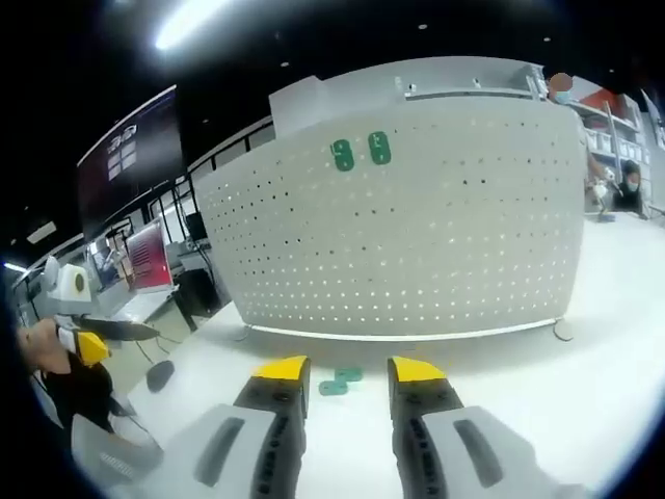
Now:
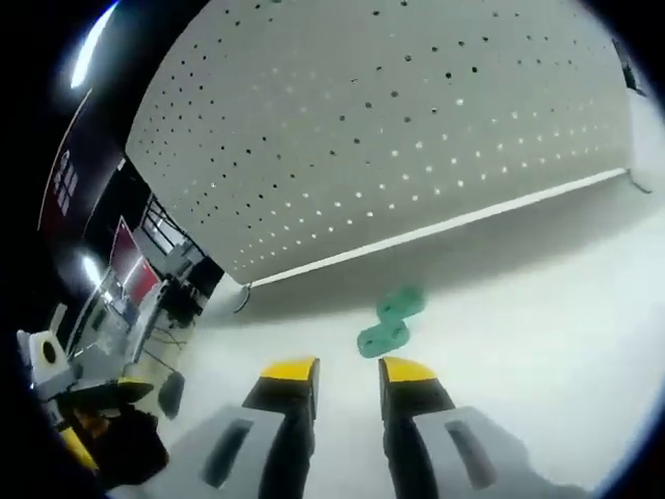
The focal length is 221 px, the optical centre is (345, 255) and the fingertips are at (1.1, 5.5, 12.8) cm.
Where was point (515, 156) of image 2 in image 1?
[479, 294]
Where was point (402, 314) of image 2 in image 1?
[347, 379]
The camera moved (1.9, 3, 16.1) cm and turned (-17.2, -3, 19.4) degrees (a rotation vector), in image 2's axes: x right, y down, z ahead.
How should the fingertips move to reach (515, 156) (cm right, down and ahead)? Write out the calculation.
Match in image 1: (479, 294)
Lens distortion: too large to triangulate
Depth by eye: about 15.1 cm
Right of the camera: about 16.7 cm
Down from the camera: about -9.7 cm
From the fingertips = (right, down, depth) - fingertips = (16.7, -9.7, 15.1) - (1.1, 5.5, 12.8) = (15.6, -15.2, 2.3) cm
Would the fingertips close on that exact spot? no
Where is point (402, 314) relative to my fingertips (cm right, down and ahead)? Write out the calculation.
Match in image 1: (347, 379)
Lens distortion: too large to triangulate
Depth by eye: about 18.3 cm
Right of the camera: about 5.0 cm
Down from the camera: about 5.2 cm
From the fingertips = (right, down, depth) - fingertips = (5.0, 5.2, 18.3) - (1.1, 5.5, 12.8) = (3.9, -0.3, 5.5) cm
Would the fingertips close on that exact spot? no
